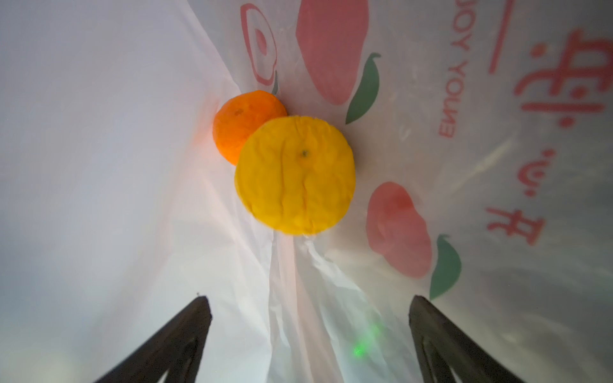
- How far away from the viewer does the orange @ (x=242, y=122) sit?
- 15 cm.
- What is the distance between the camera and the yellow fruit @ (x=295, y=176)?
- 11 cm.
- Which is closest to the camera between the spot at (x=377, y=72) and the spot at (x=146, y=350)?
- The spot at (x=146, y=350).
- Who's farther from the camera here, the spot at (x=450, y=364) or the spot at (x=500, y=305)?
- The spot at (x=500, y=305).
